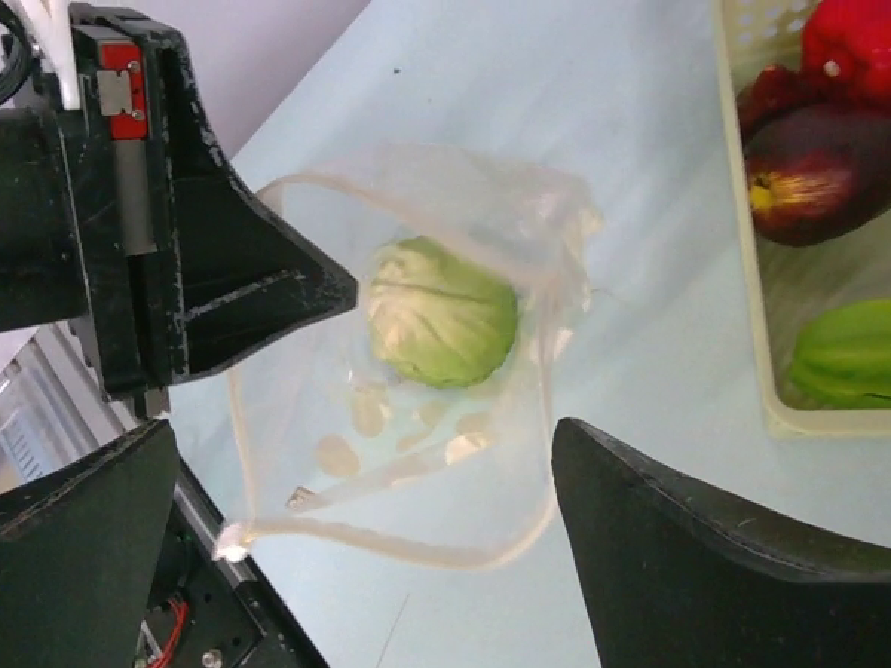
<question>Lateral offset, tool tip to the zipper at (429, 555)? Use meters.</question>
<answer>That's 0.042 metres right.</answer>
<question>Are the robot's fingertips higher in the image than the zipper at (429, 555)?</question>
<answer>Yes.</answer>
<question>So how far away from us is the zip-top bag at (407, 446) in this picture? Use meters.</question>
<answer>I'd estimate 0.449 metres.</answer>
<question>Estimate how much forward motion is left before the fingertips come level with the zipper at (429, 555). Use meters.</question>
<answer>0.081 metres.</answer>
